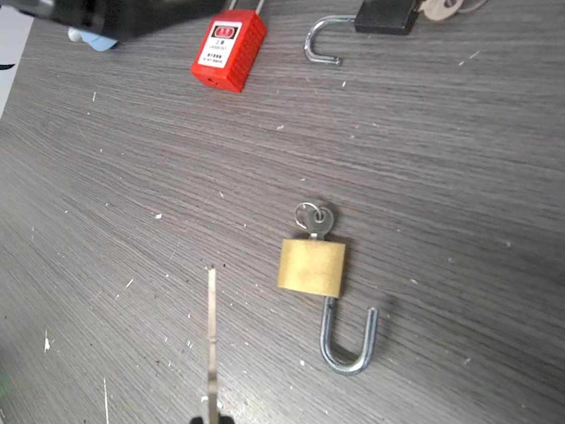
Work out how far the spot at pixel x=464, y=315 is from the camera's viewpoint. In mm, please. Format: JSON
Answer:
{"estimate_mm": 165}
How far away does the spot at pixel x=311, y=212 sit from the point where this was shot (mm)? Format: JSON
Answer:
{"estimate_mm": 206}
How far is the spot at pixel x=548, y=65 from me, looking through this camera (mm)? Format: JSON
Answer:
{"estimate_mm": 178}
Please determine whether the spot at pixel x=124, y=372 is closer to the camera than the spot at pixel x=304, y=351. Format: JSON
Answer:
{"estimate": false}
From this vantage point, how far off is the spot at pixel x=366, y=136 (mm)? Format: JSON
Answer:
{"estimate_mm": 204}
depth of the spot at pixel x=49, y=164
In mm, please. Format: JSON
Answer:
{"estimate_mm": 355}
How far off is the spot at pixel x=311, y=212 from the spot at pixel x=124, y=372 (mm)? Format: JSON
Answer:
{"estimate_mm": 183}
